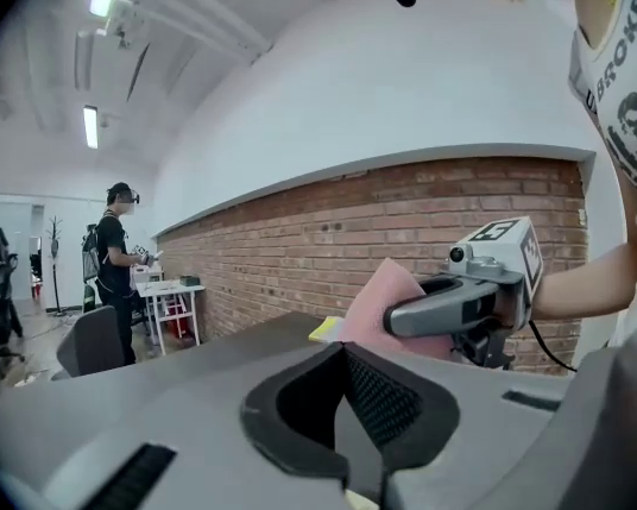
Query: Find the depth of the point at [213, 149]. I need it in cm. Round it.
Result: 137 cm.
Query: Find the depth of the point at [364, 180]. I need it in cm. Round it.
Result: 75 cm.
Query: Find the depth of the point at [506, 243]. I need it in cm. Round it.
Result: 11 cm.
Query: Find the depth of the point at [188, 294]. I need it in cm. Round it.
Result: 170 cm.
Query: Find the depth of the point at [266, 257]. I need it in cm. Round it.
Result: 113 cm.
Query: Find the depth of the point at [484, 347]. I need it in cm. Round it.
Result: 12 cm.
